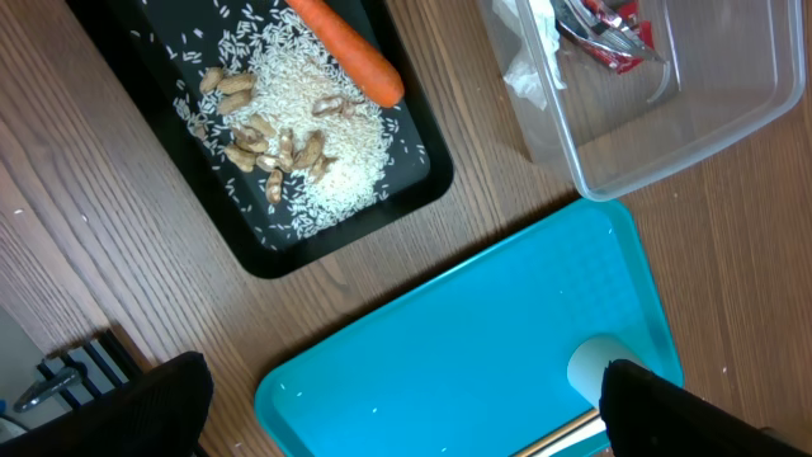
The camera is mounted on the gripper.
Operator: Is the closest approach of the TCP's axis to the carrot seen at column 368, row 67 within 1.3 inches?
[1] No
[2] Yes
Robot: 1
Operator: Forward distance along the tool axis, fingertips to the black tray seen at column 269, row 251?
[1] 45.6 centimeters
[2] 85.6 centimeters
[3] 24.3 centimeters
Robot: 3
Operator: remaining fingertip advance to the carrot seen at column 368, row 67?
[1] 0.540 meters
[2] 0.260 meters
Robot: 2
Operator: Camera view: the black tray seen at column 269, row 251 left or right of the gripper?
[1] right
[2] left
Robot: 2
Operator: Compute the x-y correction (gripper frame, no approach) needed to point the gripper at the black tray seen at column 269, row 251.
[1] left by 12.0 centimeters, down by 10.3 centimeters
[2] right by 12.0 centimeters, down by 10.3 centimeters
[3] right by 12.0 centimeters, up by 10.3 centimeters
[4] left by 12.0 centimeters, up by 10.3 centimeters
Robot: 1
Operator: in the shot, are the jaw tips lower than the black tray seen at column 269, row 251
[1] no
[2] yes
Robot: 2
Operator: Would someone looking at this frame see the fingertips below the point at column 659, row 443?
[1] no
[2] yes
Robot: 1
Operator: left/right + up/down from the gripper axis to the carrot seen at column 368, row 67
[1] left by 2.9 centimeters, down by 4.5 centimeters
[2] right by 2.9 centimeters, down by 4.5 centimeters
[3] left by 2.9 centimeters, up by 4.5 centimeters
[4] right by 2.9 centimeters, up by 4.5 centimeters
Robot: 3
